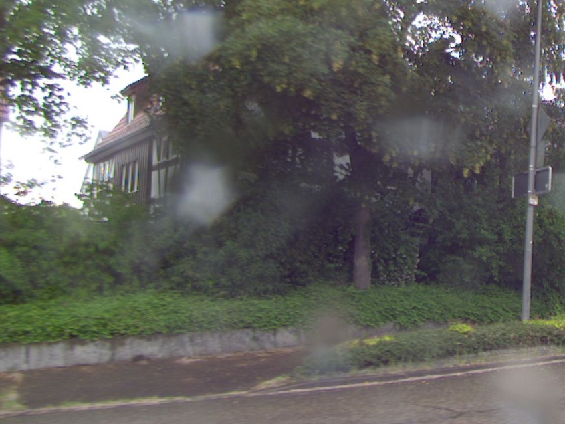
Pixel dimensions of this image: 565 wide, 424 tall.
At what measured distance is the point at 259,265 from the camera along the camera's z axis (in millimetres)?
12633

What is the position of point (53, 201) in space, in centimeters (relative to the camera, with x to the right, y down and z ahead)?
(-375, -14, 1186)

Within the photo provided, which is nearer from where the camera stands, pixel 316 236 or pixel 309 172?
pixel 309 172

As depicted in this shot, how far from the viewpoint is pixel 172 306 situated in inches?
462

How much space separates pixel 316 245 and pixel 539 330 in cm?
513

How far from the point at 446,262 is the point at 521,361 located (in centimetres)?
547

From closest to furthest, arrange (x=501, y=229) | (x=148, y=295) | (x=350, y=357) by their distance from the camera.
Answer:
(x=350, y=357), (x=148, y=295), (x=501, y=229)

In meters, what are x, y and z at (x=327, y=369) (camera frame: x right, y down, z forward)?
(0.66, 2.20, 9.50)

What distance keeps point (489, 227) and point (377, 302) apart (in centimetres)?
429

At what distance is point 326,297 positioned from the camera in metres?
13.0

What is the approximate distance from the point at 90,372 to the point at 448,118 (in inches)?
304

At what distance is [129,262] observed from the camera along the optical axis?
13.6 m

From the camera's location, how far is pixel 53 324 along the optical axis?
1091 centimetres

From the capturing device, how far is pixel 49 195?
1286 cm

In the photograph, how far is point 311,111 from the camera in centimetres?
1091

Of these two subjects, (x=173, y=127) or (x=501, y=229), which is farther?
(x=501, y=229)

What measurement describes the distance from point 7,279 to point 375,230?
7.15m

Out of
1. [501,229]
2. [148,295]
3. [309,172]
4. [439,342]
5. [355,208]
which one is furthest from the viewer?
[501,229]

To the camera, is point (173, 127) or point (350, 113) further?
point (173, 127)

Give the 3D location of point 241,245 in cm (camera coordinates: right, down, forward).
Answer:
(-71, 59, 1235)

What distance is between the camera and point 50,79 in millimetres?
12255

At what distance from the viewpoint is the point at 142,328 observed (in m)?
11.3

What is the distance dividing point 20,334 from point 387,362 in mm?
5597
